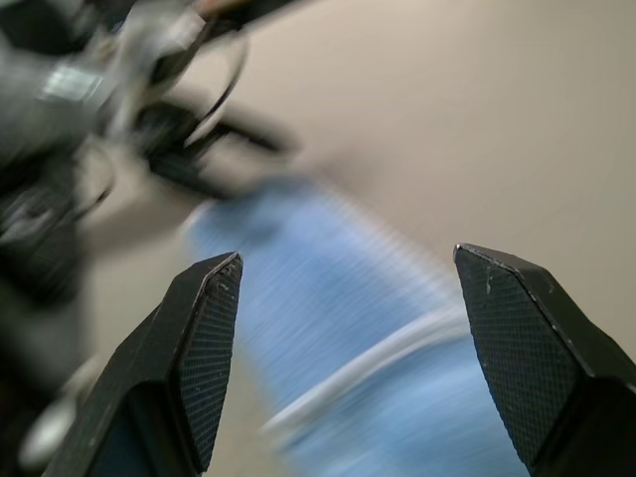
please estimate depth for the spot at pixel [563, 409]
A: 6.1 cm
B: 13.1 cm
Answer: A
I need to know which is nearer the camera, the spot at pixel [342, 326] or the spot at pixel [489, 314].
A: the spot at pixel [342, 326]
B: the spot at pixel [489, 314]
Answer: B
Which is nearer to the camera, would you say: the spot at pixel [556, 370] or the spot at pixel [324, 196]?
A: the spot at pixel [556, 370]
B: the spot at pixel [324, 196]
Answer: A
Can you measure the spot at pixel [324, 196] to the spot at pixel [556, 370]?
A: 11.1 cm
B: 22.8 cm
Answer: B
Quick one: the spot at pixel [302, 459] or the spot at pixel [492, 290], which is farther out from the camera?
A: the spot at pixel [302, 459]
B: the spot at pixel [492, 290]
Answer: A
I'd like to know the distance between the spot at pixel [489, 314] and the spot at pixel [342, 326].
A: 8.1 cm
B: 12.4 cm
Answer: B
